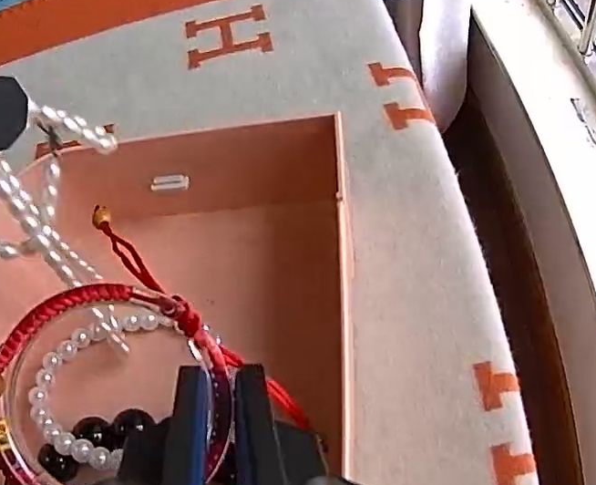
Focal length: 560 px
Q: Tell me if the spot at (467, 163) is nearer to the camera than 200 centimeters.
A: yes
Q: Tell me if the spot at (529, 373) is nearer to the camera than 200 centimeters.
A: yes
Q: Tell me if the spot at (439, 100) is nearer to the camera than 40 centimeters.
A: no
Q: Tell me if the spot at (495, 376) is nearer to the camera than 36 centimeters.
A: yes
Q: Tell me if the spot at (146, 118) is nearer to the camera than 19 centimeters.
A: no
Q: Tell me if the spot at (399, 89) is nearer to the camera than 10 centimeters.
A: no
